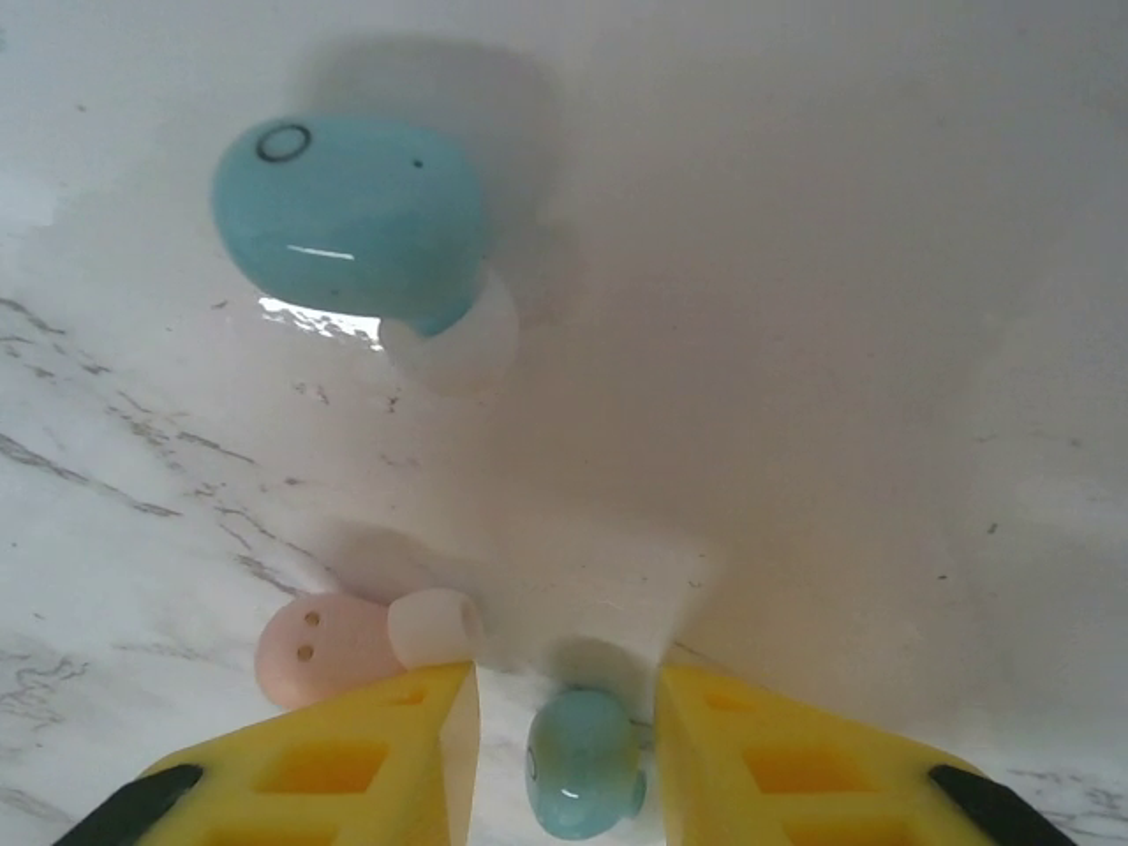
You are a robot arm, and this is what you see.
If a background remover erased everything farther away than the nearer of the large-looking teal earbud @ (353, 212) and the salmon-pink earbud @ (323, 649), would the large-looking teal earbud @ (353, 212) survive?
yes

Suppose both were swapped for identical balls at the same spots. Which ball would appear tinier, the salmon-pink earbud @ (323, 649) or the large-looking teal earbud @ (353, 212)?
the salmon-pink earbud

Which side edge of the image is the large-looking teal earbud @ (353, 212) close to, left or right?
left

